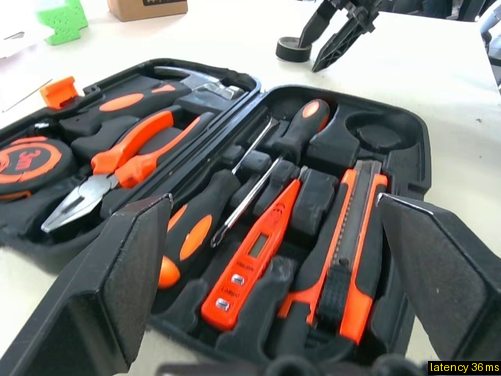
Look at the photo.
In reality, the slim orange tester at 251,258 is 1.8 centimeters wide.
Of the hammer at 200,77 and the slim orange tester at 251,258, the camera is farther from the hammer.
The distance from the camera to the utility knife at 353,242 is 17.1 centimeters.
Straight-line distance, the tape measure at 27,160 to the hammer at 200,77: 17.5 centimeters.
